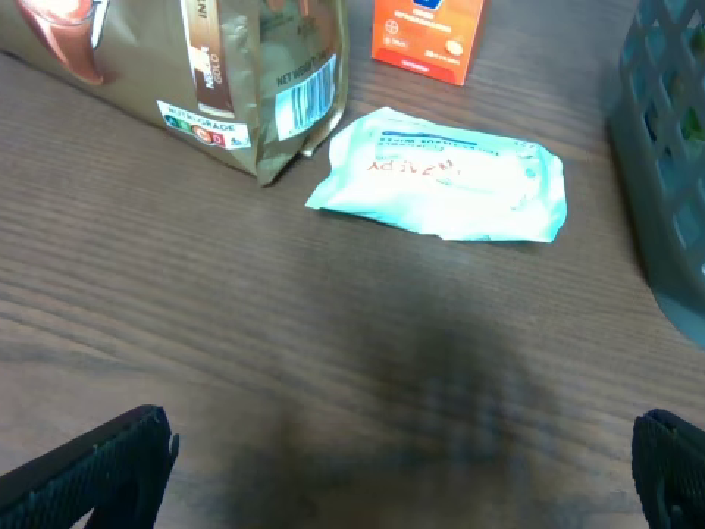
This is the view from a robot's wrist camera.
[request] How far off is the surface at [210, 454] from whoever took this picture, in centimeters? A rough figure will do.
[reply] Depth: 19 cm.
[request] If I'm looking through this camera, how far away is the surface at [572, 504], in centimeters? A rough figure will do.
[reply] Looks like 18 cm.
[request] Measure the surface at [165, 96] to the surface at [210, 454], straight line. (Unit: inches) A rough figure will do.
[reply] Around 6 in, point to point.
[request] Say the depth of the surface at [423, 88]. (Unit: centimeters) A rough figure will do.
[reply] That's 32 cm.
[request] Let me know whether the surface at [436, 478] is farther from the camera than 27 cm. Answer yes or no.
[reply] No
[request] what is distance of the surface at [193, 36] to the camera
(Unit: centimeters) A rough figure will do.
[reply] Roughly 20 cm.
